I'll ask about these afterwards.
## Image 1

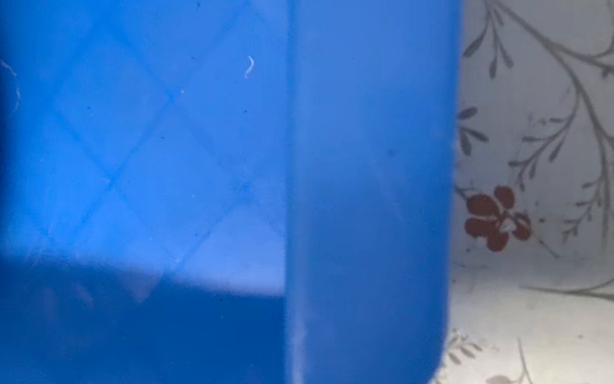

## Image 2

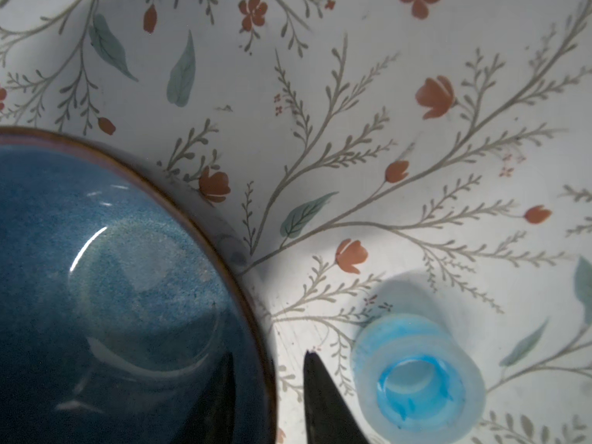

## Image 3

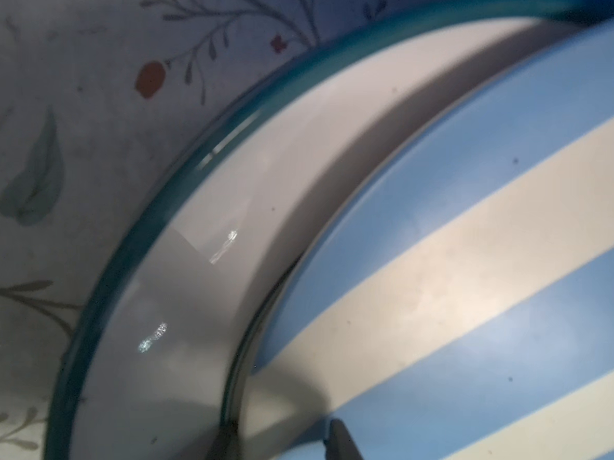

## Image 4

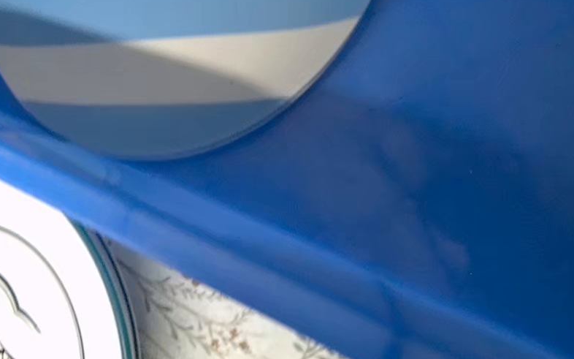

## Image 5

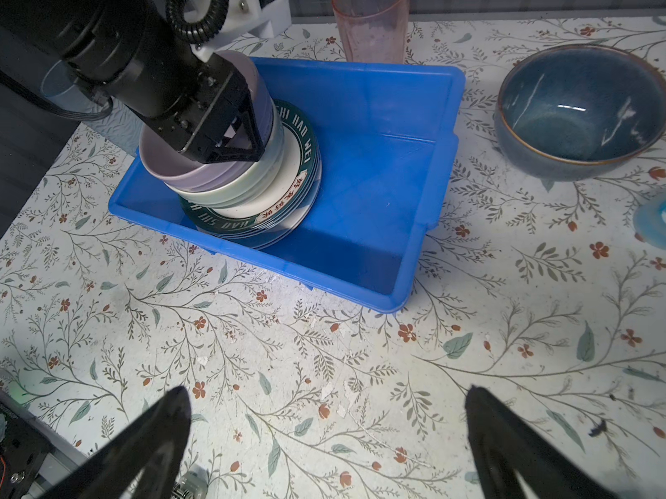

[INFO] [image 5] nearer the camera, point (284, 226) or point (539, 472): Point (539, 472).
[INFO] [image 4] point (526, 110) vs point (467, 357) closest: Point (467, 357).
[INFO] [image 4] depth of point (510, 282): 222 millimetres.
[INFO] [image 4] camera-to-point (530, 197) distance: 222 millimetres.
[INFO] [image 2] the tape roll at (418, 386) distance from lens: 130 millimetres.
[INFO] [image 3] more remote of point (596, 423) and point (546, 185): Point (596, 423).
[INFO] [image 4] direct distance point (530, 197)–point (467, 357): 98 millimetres.
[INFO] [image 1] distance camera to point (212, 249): 164 millimetres.
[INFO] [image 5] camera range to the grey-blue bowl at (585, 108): 318 millimetres.
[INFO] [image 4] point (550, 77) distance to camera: 223 millimetres.
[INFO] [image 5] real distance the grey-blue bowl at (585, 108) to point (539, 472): 400 millimetres.
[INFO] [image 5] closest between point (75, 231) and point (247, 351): Point (247, 351).
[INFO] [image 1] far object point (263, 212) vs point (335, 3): Point (263, 212).
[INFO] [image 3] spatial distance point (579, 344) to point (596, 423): 26 millimetres.
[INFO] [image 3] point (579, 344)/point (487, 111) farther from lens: Point (579, 344).
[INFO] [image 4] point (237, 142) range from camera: 230 millimetres.
